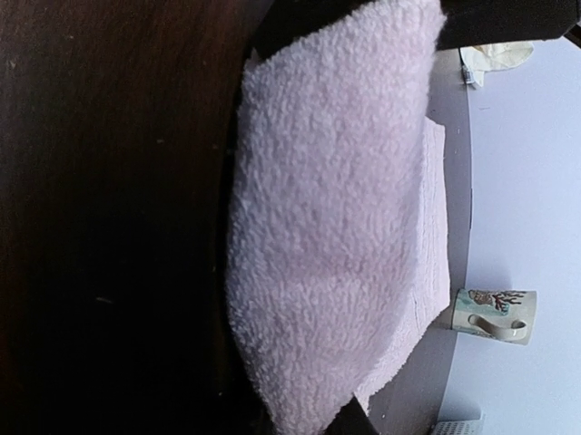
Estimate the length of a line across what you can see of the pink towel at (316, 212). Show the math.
Actual size ≈ 4.0 cm
Opposite edges: (232, 203), (417, 223)
Apparent size = sqrt((417 - 232)^2 + (223 - 203)^2) = 186 px
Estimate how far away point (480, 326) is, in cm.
40.0
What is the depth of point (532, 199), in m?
0.460
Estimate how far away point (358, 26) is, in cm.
5.4
